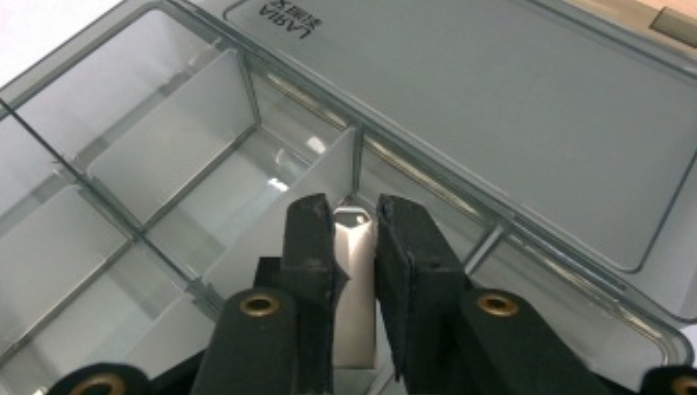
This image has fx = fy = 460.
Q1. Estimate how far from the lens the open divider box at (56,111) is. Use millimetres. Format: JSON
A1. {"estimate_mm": 154}

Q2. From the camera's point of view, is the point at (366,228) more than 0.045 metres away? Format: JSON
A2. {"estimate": true}

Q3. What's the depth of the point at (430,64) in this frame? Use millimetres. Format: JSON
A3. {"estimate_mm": 189}

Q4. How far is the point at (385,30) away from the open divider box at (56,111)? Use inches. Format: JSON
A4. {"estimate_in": 5.2}

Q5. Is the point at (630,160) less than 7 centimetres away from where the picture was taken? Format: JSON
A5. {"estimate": false}

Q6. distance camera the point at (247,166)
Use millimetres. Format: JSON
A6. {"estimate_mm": 174}

